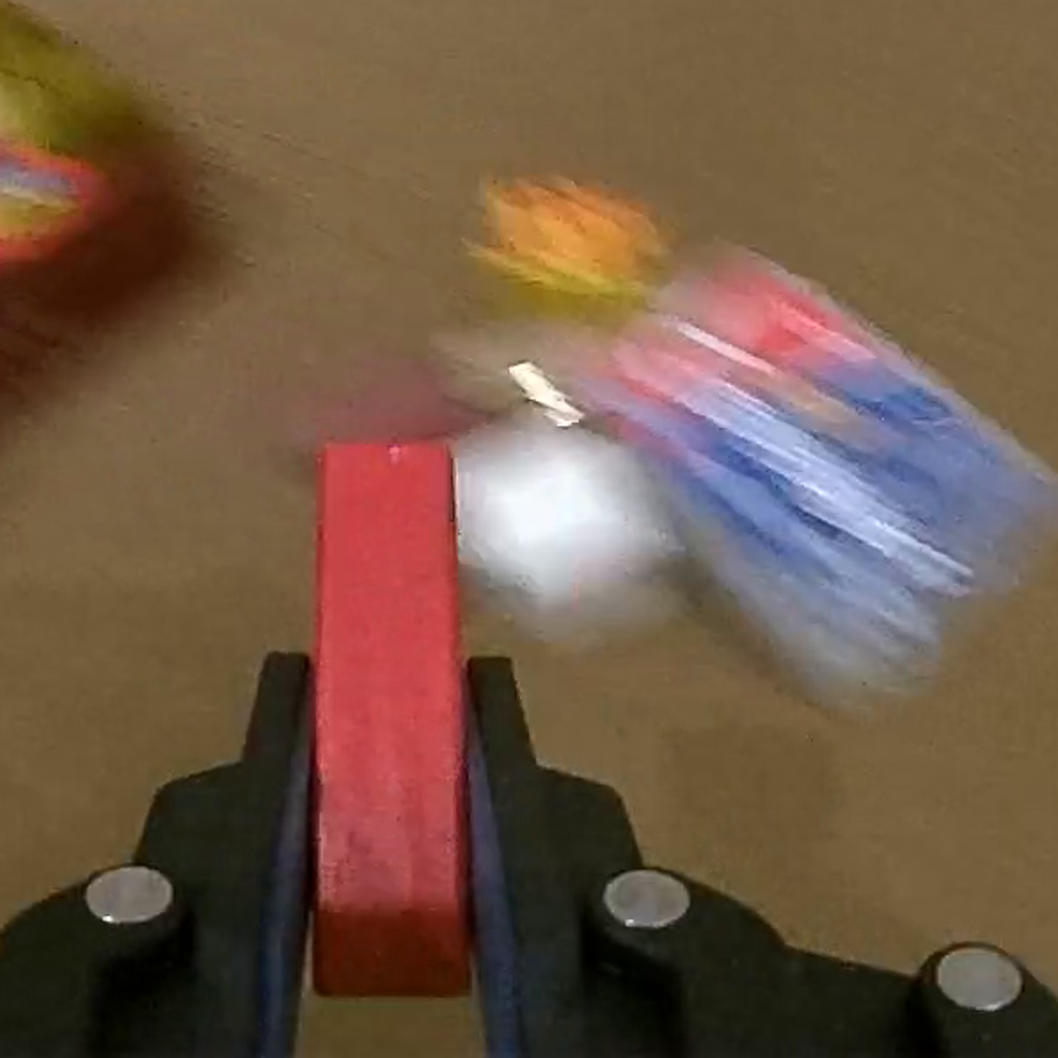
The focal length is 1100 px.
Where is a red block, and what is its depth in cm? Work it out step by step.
Position in the image: (386, 595)
Endpoints: (315, 718), (465, 718)
Size in pixels = 465 − 315 = 150 px
True size ≈ 1.5 cm
Distance = focal length × true size / size in pixels = 1100 × 1.5 / 150 = 11.0 cm
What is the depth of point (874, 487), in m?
0.205
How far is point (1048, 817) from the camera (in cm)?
17.6
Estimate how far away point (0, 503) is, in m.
0.293
